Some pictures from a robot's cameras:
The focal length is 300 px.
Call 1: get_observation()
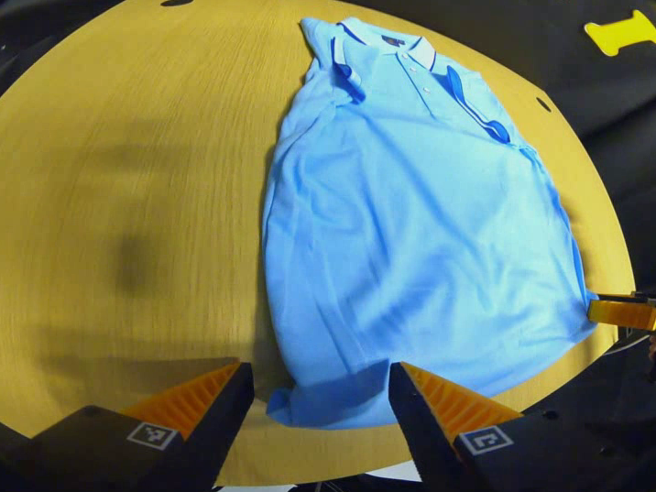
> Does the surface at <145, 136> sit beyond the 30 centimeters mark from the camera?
No.
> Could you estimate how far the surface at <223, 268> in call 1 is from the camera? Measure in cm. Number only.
15.9
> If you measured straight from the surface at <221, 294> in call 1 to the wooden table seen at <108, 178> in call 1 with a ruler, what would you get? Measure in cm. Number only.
11.8
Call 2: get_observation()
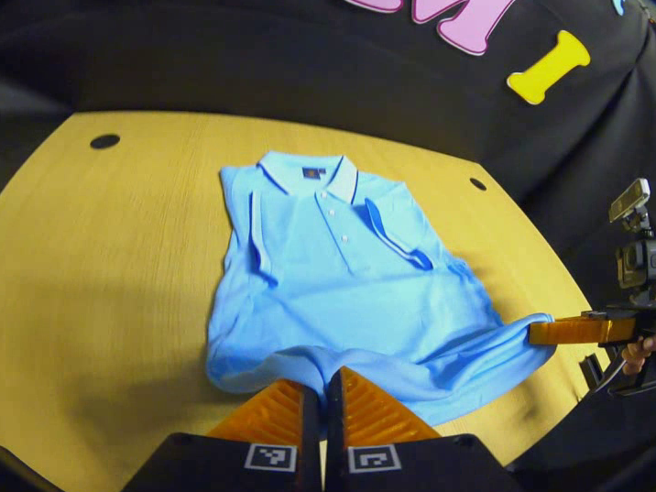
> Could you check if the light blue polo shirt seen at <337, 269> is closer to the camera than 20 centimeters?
No.
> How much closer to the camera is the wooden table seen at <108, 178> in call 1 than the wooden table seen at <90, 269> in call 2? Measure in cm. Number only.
7.9
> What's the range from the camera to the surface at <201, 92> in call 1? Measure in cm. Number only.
19.9
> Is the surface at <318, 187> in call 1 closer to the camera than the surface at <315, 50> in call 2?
Yes.
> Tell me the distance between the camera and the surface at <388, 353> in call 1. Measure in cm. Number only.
16.3
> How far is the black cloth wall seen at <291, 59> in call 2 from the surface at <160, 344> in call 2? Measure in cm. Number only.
50.5
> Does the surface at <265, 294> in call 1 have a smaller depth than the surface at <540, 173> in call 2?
Yes.
